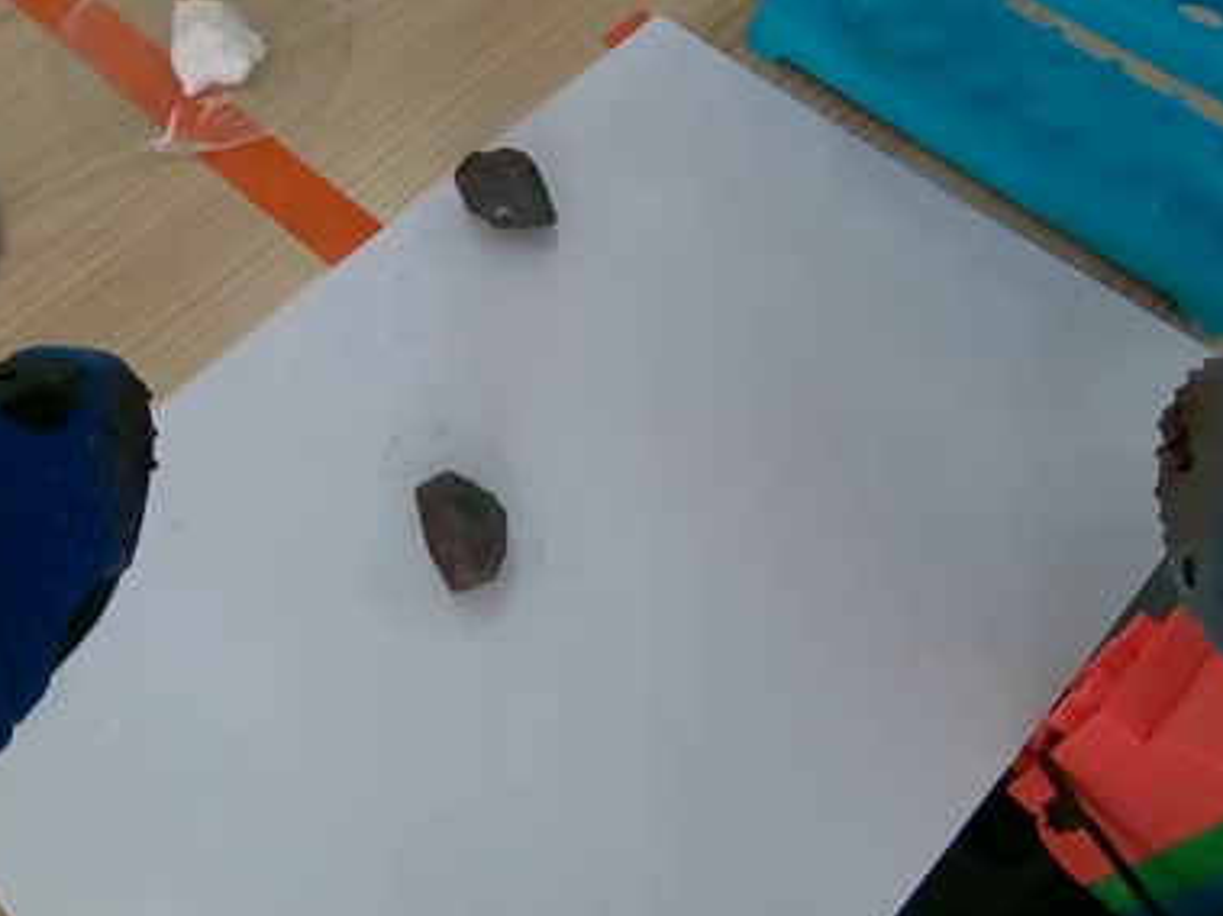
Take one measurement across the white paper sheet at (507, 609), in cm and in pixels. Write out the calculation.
Physical size ~ 20.9 cm
Edge pixels: (197, 380), (903, 902)
Size in the image = sqrt((903 - 197)**2 + (902 - 380)**2) = 878 px
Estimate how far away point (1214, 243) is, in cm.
32.7
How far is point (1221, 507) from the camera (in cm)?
10.1
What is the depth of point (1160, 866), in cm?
27.3
